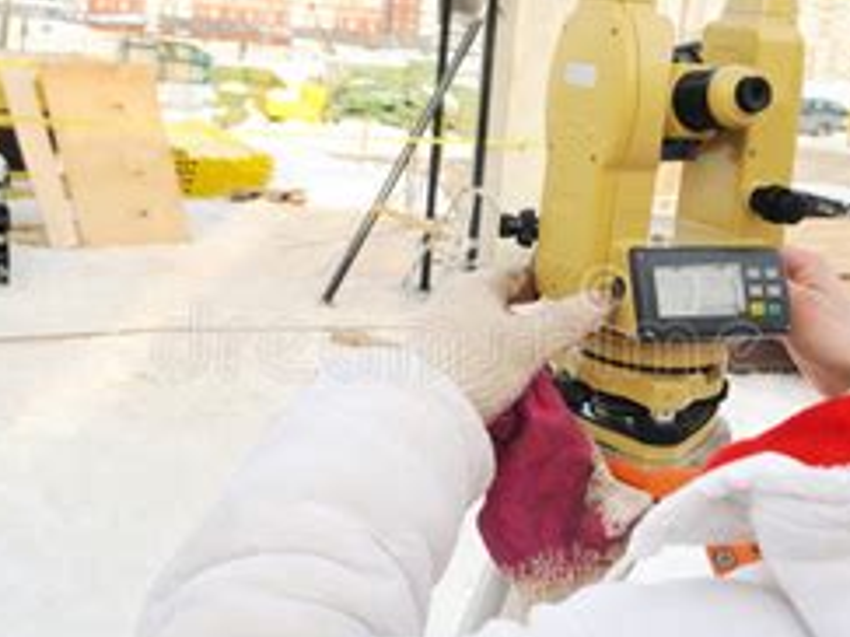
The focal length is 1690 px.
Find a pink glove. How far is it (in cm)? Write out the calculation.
Pixel: (554, 498)
Endpoints: (533, 379), (568, 593)
Size in pixels = √((568 − 533)² + (593 − 379)²) = 217 px
True size ≈ 13.2 cm
Depth = focal length × true size ÷ size in pixels = 1690 × 13.2 ÷ 217 = 102.8 cm
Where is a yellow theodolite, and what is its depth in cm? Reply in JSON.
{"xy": [715, 194], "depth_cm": 119.5}
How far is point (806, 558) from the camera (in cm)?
80.0
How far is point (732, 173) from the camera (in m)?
1.187
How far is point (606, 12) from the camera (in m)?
1.161
